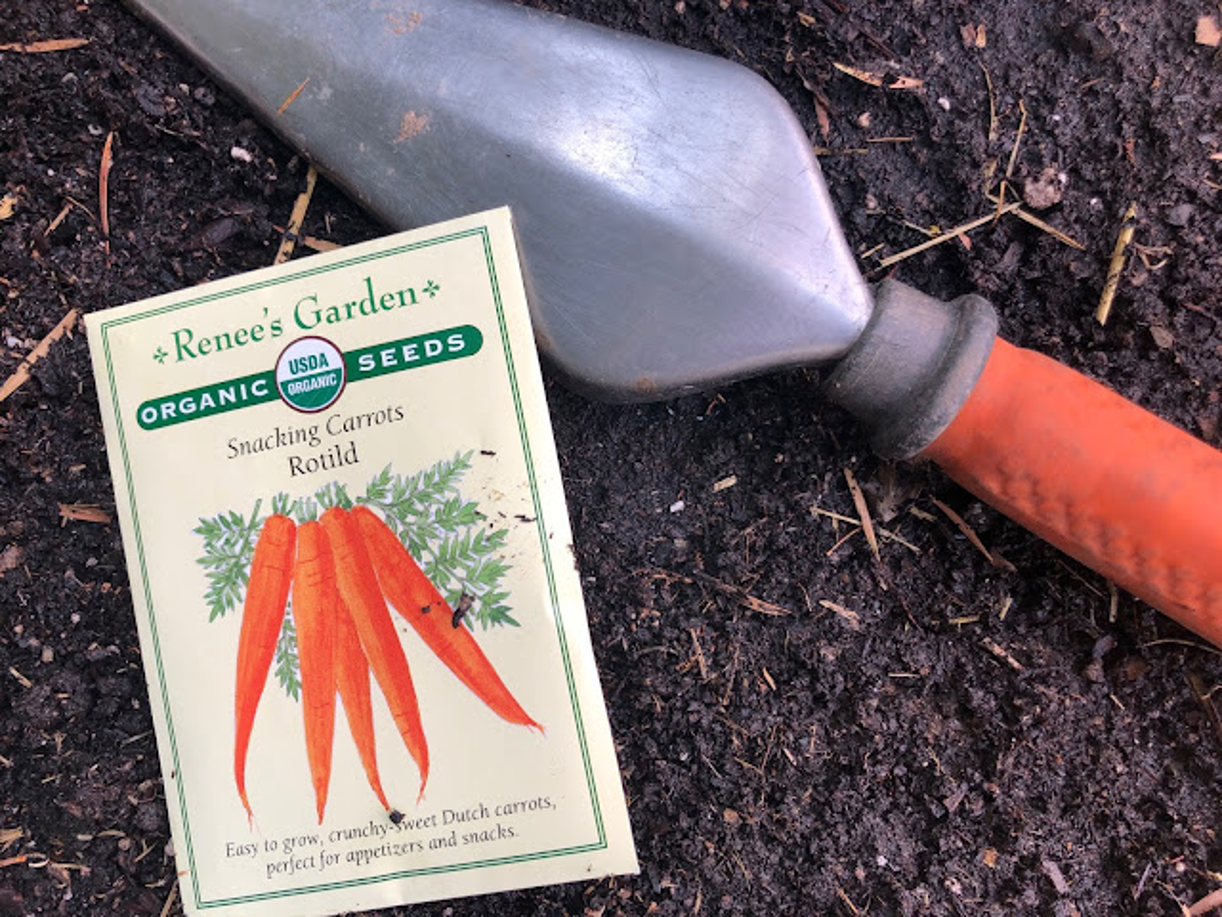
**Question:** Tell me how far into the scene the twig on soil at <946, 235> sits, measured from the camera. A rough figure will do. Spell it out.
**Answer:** twenty-one centimetres

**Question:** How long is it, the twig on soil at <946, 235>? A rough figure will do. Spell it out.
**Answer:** three centimetres

